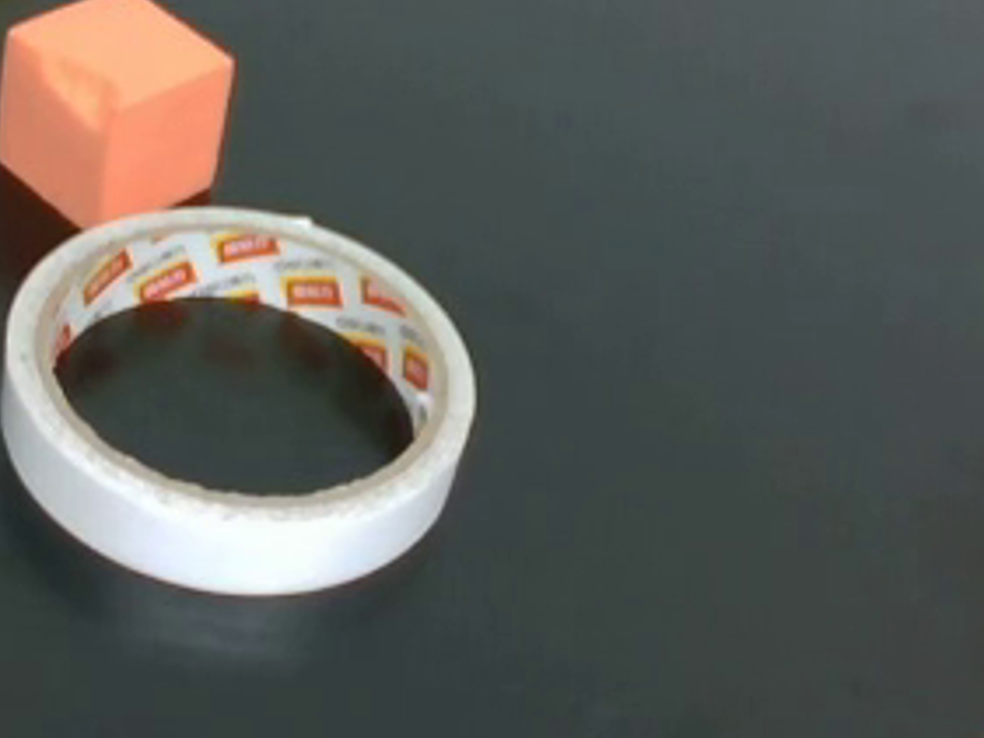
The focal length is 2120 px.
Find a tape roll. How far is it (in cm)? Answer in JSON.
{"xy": [169, 529], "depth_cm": 38.0}
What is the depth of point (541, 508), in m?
0.421
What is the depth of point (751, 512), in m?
0.430
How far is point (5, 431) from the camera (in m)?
0.405
